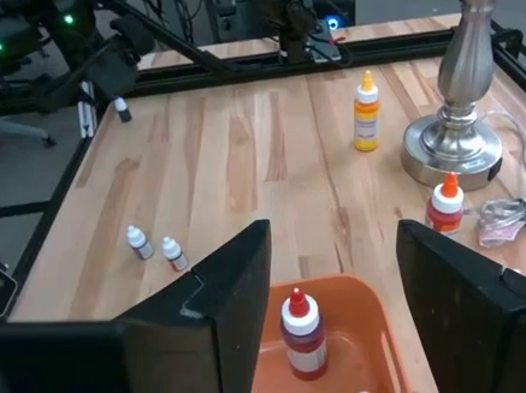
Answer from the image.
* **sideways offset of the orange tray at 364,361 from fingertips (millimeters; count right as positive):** +42
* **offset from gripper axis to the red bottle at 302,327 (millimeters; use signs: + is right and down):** -13, +149
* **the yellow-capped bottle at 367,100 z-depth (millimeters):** 512
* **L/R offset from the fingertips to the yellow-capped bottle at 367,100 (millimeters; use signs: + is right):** +70
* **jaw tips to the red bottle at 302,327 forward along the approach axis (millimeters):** 132
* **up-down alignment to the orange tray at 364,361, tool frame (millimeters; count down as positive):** +222
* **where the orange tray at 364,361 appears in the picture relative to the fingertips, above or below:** below
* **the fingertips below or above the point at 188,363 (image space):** above
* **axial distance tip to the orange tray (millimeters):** 172
